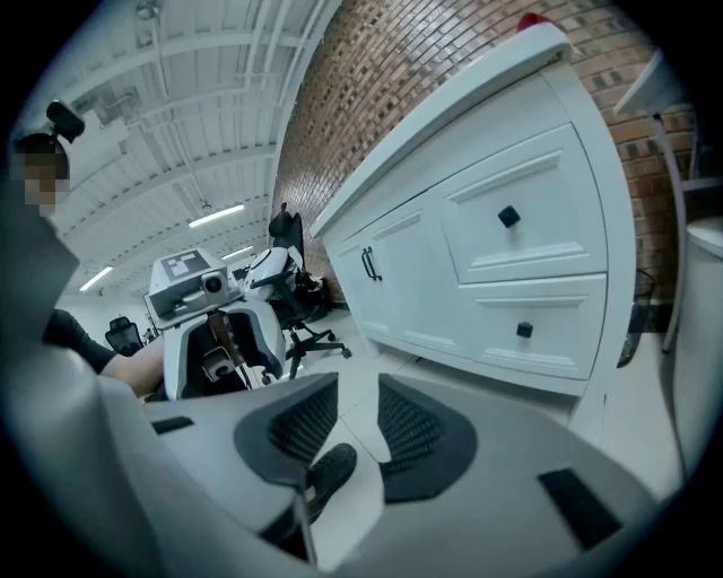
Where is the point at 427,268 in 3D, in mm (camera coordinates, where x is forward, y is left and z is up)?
(423, -169, 47)

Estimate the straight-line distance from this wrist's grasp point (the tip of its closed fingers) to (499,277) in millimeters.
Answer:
334

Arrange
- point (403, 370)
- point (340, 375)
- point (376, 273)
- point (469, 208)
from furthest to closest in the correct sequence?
1. point (340, 375)
2. point (403, 370)
3. point (376, 273)
4. point (469, 208)

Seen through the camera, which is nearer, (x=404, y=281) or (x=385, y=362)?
(x=404, y=281)

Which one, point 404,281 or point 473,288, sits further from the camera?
point 404,281

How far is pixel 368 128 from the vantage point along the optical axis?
79.7cm

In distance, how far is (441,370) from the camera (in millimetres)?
657

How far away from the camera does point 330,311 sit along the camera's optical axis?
226.2cm

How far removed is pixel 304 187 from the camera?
1.71m

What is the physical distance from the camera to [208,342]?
155 millimetres

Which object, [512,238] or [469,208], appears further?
[469,208]

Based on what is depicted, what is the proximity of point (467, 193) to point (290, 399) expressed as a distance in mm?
378

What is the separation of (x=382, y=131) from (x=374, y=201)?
670 millimetres

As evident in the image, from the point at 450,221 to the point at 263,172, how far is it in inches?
130.76

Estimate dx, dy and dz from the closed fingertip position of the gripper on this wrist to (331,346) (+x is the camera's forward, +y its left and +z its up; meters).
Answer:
(1.005, 0.200, -0.353)

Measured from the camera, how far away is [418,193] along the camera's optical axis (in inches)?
13.85

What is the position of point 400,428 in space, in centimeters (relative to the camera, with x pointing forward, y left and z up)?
(7.8, -2.1, -7.9)

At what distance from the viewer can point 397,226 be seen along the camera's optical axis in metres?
0.45

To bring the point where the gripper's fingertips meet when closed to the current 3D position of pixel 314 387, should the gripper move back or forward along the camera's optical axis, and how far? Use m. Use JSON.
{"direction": "back", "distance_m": 0.022}

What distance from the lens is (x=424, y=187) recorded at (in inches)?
13.13

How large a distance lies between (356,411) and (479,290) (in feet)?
2.18

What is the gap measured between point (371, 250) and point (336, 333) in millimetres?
1121

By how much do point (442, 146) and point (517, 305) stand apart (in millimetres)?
343

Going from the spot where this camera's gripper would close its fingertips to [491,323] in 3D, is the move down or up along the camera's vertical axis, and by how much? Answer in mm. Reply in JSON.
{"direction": "down", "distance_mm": 31}

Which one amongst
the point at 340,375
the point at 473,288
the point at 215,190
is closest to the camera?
the point at 473,288

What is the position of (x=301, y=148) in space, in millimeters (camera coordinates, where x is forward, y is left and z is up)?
(1440, 635, 1437)

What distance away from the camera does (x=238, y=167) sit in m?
1.99
